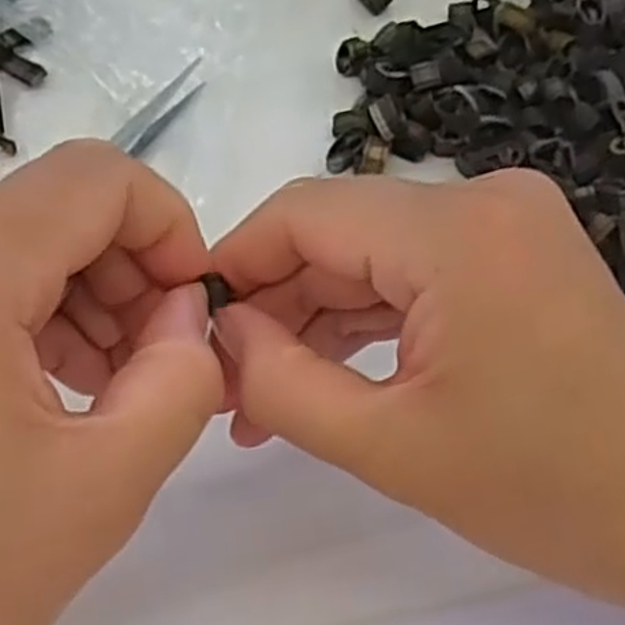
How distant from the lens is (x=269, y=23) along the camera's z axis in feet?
1.30

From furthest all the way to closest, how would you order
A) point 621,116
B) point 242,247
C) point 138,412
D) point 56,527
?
point 621,116 → point 242,247 → point 138,412 → point 56,527

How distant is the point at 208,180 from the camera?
0.35m

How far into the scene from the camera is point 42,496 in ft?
0.59

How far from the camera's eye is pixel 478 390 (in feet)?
0.67

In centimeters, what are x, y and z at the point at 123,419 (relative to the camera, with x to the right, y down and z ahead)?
(-4.1, 2.3, 19.8)

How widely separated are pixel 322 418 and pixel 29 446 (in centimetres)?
7.3

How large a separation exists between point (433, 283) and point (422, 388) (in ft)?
0.09

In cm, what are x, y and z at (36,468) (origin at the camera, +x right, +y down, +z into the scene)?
(-5.5, 3.1, 17.9)

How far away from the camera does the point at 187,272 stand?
24.1 centimetres

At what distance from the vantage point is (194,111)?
0.37 metres

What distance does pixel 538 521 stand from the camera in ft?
0.70

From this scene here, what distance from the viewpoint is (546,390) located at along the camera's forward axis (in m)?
0.20

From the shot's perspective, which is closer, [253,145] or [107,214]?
[107,214]

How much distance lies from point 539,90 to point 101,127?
0.17 m

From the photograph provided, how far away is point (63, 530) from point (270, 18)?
278 mm

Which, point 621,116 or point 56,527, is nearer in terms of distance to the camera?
point 56,527

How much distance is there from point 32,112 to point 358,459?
0.746 feet

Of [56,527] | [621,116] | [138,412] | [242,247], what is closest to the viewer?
[56,527]

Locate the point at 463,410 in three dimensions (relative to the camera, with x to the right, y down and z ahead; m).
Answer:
(0.034, 0.022, 0.208)

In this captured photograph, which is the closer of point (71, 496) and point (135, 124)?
point (71, 496)

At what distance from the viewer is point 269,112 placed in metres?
0.37

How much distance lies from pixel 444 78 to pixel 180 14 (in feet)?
0.38
